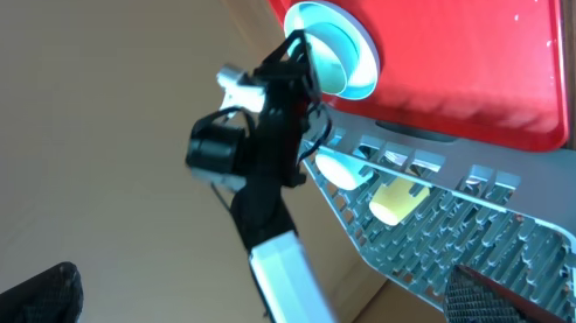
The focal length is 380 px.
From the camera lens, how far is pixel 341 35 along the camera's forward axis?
21.15 inches

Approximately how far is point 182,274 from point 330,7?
65.2 centimetres

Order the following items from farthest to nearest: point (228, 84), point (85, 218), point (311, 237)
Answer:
1. point (311, 237)
2. point (85, 218)
3. point (228, 84)

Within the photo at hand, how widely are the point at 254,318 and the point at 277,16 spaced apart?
781 millimetres

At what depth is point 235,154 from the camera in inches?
16.62

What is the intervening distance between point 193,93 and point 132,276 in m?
0.41

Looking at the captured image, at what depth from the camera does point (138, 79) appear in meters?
0.69

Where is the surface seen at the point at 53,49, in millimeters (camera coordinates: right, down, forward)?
(-392, -187, 595)

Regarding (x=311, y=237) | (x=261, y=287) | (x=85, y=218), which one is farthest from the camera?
(x=311, y=237)

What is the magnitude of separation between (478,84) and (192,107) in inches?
20.60

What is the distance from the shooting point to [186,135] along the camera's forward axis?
0.78 metres

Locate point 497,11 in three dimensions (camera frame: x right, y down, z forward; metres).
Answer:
(0.209, -0.152, 0.385)

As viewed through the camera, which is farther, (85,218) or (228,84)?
(85,218)

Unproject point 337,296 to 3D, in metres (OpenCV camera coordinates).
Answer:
(0.148, 0.415, 1.197)

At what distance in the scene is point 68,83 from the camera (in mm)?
621

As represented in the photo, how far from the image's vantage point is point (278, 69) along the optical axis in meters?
0.44

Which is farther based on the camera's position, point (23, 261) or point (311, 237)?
point (311, 237)

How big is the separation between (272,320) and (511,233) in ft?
1.26

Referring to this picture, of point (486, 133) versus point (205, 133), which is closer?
point (205, 133)

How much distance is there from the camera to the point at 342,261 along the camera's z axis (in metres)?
1.20

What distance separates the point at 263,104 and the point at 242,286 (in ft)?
2.17

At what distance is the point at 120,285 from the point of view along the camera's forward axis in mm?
774

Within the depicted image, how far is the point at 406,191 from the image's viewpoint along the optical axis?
645mm
